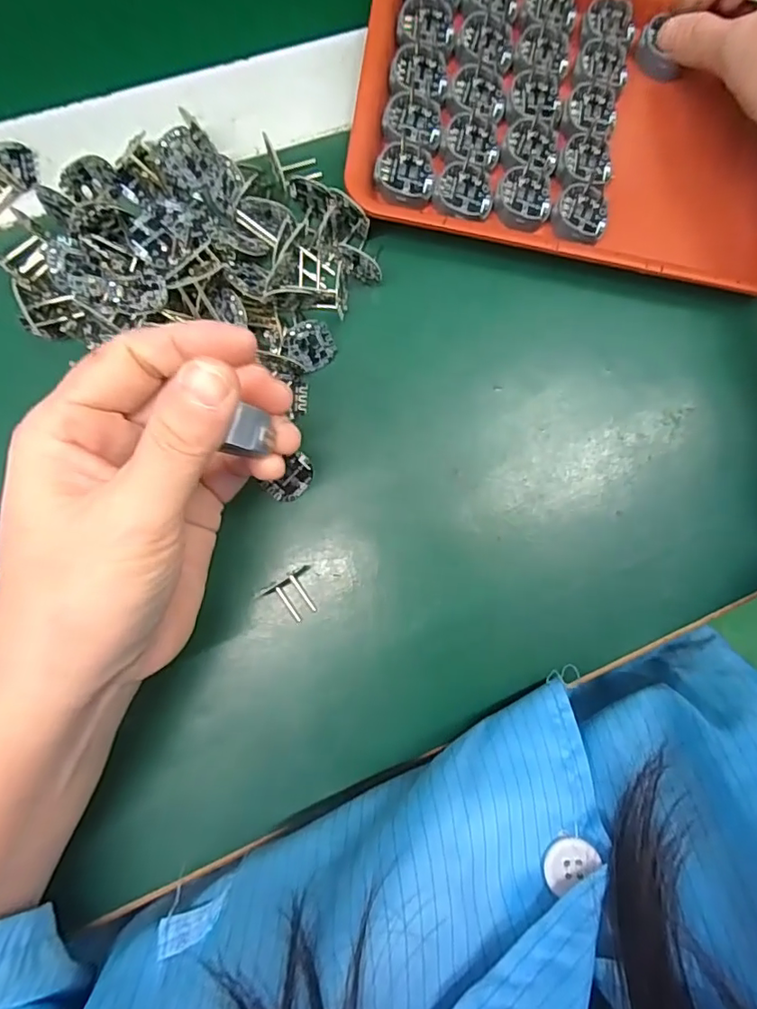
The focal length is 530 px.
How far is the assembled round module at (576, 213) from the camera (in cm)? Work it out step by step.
Edges: (578, 183), (578, 242)
Actual size ≈ 3.0 cm
Size in pixels = 242 - 183 = 59 px
Distance = focal length * actual size / size in pixels = 530 * 3.0 / 59 = 26.9 cm
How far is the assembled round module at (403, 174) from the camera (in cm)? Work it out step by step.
Edges: (403, 140), (403, 205)
Actual size ≈ 3.2 cm
Size in pixels = 205 - 140 = 65 px
Distance = focal length * actual size / size in pixels = 530 * 3.2 / 65 = 26.1 cm
